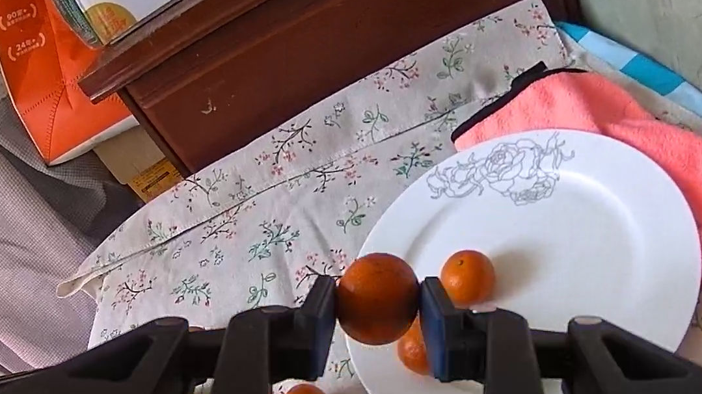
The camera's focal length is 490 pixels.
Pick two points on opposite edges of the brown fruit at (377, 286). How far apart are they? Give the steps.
Physical span ~ 2.7 cm
Opposite edges: (377, 253), (377, 344)
Span in the image = 344 - 253 = 91 px
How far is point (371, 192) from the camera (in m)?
0.376
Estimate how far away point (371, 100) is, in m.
0.427
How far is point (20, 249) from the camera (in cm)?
51.9
